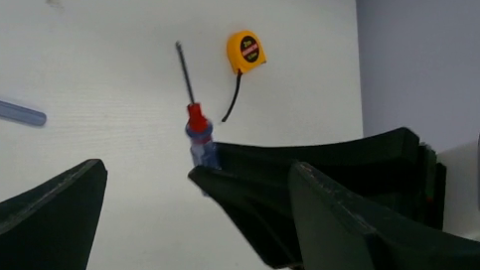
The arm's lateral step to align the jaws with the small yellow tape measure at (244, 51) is 51 mm to the right.
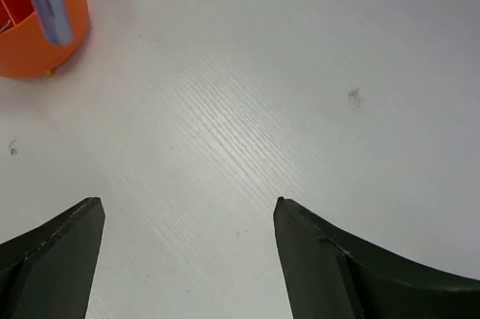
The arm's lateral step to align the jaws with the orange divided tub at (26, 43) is 151 mm to the left.
